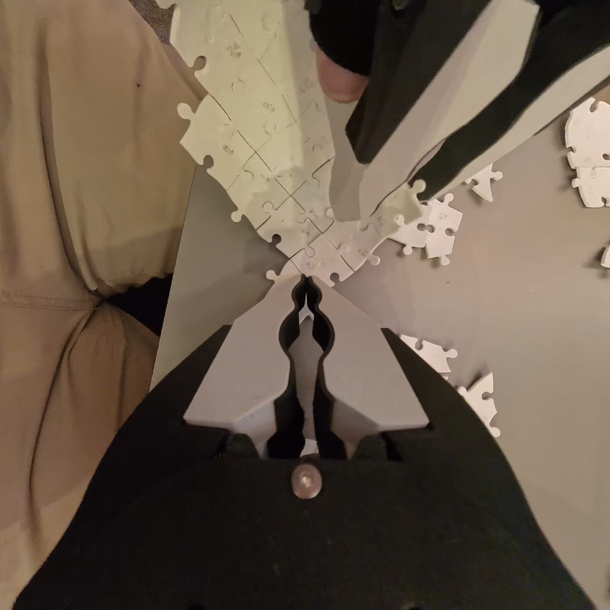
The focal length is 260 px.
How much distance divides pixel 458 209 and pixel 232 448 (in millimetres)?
186

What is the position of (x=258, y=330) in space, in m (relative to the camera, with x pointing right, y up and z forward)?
(-0.017, -0.009, 0.093)

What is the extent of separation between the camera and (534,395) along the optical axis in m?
0.164

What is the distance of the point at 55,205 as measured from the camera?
18.3cm

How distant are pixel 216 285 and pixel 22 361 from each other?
0.143m

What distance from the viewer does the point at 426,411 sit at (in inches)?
2.64

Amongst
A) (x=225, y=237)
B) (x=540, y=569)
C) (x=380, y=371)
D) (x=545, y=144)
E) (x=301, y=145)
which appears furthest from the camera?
(x=545, y=144)

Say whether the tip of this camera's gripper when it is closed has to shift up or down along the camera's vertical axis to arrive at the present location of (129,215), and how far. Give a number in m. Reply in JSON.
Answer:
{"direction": "up", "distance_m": 0.056}

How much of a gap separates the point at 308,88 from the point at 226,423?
142 mm

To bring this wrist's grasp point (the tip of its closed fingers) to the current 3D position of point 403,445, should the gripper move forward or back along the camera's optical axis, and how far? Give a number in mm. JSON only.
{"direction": "back", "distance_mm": 93}

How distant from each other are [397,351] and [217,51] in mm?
140

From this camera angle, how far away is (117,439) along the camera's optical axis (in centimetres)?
6.0

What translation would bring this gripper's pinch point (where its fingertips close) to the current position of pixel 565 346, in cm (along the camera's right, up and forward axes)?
(17.0, -4.2, 1.5)

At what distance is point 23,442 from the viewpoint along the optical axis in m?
0.163

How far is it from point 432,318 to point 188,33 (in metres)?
0.181

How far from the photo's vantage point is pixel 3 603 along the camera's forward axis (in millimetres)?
167

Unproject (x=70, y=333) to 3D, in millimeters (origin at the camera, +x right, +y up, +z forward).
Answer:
(-181, -22, 198)

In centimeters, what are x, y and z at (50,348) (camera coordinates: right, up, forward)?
(-18.0, -3.0, 18.1)

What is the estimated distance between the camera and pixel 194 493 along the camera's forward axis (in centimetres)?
4.8

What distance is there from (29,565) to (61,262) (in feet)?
0.662

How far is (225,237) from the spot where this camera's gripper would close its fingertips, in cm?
5.5

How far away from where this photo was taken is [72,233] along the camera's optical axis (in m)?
0.192

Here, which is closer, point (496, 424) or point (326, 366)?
point (326, 366)

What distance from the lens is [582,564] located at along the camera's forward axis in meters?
0.160

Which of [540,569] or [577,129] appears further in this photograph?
[577,129]

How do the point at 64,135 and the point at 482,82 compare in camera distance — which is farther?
the point at 64,135

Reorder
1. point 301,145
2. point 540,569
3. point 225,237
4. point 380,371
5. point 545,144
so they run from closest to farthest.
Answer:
1. point 540,569
2. point 380,371
3. point 301,145
4. point 225,237
5. point 545,144
